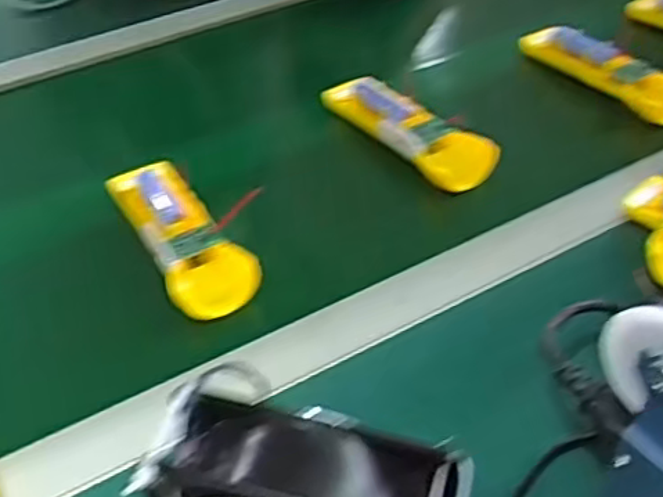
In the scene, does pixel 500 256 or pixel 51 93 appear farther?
pixel 51 93

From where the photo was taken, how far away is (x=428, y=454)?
306 millimetres

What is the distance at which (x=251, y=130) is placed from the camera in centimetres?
100.8

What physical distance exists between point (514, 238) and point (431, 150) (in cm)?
11.0

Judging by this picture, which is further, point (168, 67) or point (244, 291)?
point (168, 67)

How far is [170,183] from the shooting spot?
22.70 inches

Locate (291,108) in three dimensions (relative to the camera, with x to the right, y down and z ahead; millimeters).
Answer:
(-50, -176, 986)

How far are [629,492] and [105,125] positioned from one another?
0.80 metres

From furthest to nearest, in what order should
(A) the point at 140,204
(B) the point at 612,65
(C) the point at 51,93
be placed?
(C) the point at 51,93 > (B) the point at 612,65 > (A) the point at 140,204

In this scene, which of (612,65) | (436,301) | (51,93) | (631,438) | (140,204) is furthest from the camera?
(51,93)

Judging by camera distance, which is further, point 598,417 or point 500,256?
point 500,256

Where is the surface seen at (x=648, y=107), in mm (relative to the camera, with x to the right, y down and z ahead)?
(262, -117, 653)

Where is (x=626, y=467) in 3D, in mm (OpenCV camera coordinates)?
(136, 101, 366)

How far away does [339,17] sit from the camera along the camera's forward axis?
3.052ft

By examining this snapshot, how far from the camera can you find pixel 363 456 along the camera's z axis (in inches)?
12.26

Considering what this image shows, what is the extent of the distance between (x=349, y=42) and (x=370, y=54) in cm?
2.9

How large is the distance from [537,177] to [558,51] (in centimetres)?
12.1

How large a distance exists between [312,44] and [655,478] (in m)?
0.72

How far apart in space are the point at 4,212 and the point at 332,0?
1.577 feet

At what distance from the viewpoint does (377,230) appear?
2.218ft

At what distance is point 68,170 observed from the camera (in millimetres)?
995

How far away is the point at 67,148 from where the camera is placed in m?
0.99

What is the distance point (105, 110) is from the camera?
98.8 centimetres
